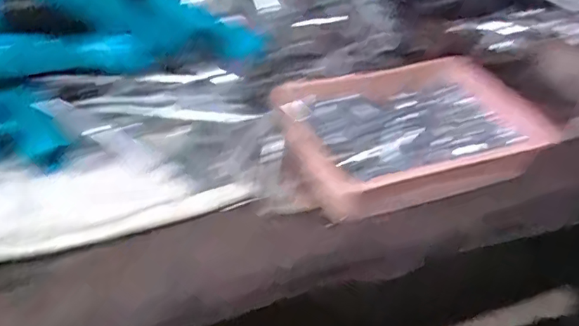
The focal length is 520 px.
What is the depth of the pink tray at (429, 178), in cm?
44.9
